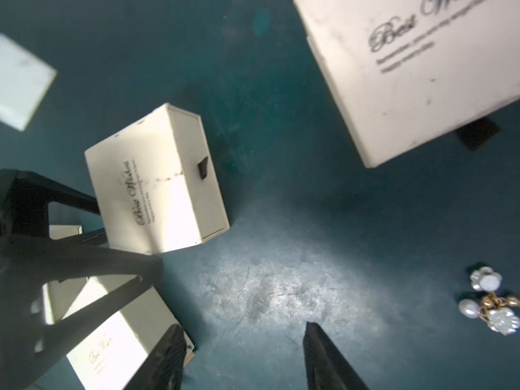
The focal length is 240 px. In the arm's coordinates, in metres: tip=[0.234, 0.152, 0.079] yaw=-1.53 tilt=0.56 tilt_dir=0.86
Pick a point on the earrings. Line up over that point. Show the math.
Earrings: pixel (502, 308)
Where the gripper would land: (279, 277)
Gap right in the image ≈ 0.109 m
Gap up in the image ≈ 0.004 m
Image right, in the arm's axes = (cos(yaw), sin(yaw)) = (cos(-1.53), sin(-1.53)) = (0.041, -0.999)
Image up, in the arm's axes = (-sin(yaw), cos(yaw)) = (0.999, 0.041)
Move = gap right × image right + gap up × image up = 0.109 × (0.041, -0.999) + 0.004 × (0.999, 0.041) = (0.008, -0.109) m
New position = tip + move = (0.234, 0.152) + (0.008, -0.109) = (0.242, 0.043) m
Distance to move = √(0.008² + (-0.109)²) = 0.109 m
Lined up already (within 0.02 m)? 0.109 ≥ 0.02, so no
